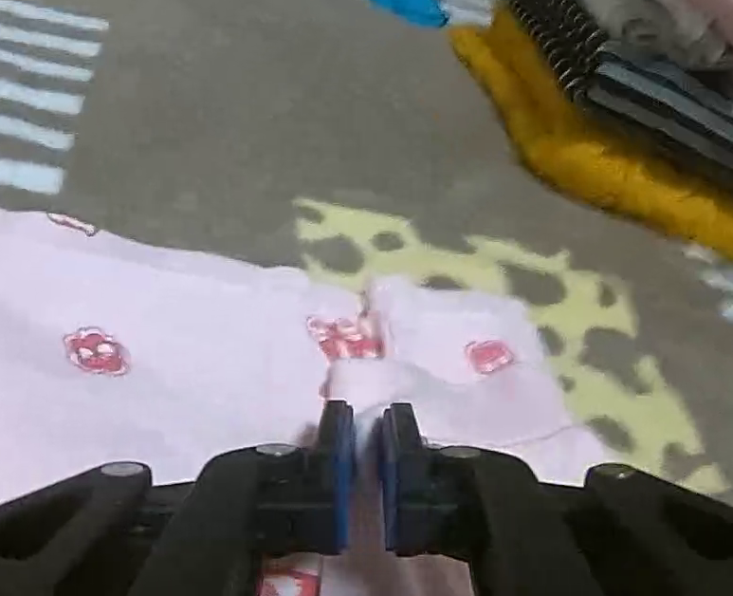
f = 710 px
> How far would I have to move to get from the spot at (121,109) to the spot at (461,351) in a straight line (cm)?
14.5 centimetres
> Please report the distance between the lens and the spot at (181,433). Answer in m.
0.149 metres
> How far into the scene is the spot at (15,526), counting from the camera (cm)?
7.6 centimetres
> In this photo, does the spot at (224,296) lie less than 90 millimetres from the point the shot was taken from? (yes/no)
No
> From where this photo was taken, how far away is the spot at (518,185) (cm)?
31.5 centimetres
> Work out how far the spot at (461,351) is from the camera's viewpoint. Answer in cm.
20.5 centimetres
